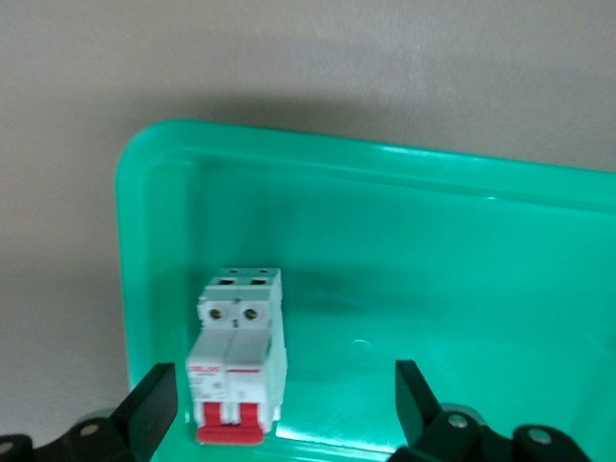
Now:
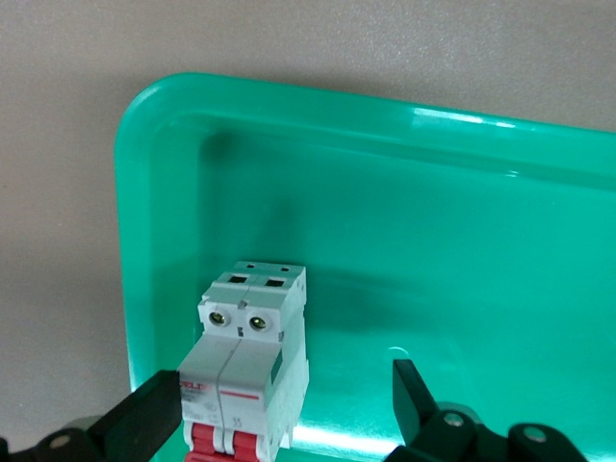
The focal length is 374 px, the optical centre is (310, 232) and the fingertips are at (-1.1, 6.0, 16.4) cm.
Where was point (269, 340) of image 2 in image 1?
[261, 327]
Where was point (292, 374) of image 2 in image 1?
[277, 357]
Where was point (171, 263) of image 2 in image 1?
[164, 272]
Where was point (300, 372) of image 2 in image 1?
[281, 355]
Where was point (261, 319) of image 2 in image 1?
[253, 310]
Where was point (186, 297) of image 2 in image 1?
[177, 301]
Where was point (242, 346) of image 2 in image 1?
[238, 334]
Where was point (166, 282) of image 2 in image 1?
[160, 288]
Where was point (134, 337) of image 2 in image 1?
[132, 337]
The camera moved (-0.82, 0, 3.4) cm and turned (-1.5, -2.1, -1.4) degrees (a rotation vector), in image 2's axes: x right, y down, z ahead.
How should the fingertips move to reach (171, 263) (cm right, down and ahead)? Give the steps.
In image 1: (164, 272)
Lens distortion: small
Without the rotation = (164, 272) rotated by (1.5, 2.1, 1.4) degrees = (179, 258)
Parallax in x = 179 - 171 = 8 px, too small to triangulate
Depth ≈ 17.9 cm
Right of the camera = (x - centre x) * depth / focal length = (171 - 310) * 17.9 / 374 = -6.7 cm
Down from the camera = (y - centre y) * depth / focal length = (263 - 232) * 17.9 / 374 = 1.5 cm
Offset = (right, down, depth) - fingertips = (-6.7, 1.5, 17.9) - (-1.1, 6.0, 16.4) = (-5.6, -4.5, 1.5) cm
If I closed now, would that point be between the fingertips? no
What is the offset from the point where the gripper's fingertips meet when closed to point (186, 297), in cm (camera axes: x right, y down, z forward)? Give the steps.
In image 1: (177, 301)
Lens distortion: small
Without the rotation = (177, 301) rotated by (1.5, 2.1, 1.4) degrees = (191, 287)
Parallax in y = 287 - 297 = -10 px
Pixels from centre = 287 - 232 = 55 px
Depth = (focal length * move down - pixels from centre * move ahead) / parallax = (374 * 0 - 55 * 3.4) / (-10) = (0 - 187) / (-10) = -187 / (-10) = 18.7 cm
Right of the camera = (x - centre x) * depth / focal length = (186 - 310) * 18.7 / 374 = -6.2 cm
Down from the camera = (y - centre y) * depth / focal length = (297 - 232) * 18.7 / 374 = 3.2 cm
Offset = (right, down, depth) - fingertips = (-6.2, 3.2, 18.7) - (-1.1, 6.0, 16.4) = (-5.1, -2.8, 2.3) cm
If I closed now, would that point be between the fingertips? no
